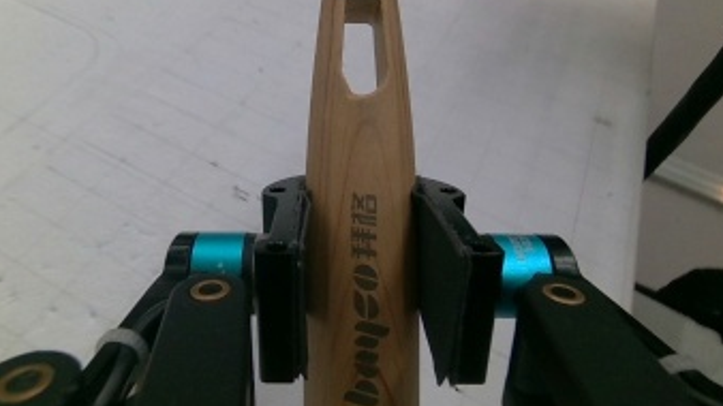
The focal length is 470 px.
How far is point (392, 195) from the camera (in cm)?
8.3
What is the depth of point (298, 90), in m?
0.25
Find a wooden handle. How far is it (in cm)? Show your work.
Pixel: (360, 176)
Edges: (311, 212), (409, 212)
Span in the image = 409 - 311 = 98 px
True span ≈ 1.8 cm
Distance from the camera = focal length * true span / span in the image = 470 * 1.8 / 98 = 8.6 cm
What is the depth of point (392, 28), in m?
0.09
